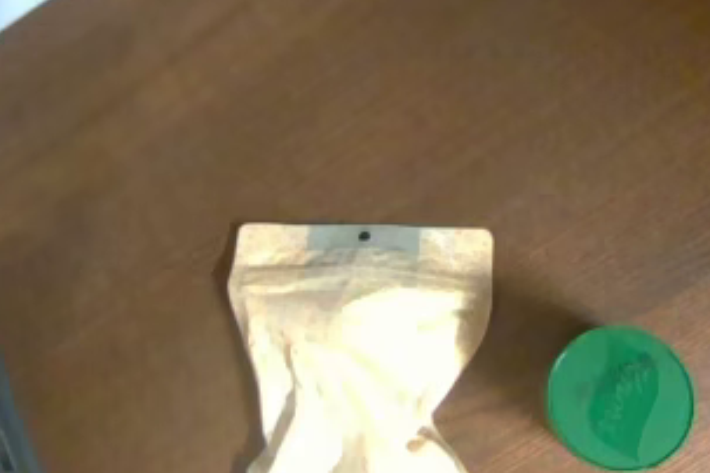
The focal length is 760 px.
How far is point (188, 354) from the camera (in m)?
0.47
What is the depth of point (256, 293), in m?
0.45
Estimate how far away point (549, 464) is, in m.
0.42
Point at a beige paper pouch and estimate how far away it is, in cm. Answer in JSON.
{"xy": [362, 296], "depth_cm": 43.1}
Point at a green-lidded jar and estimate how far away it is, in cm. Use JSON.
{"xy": [622, 401], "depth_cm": 34.8}
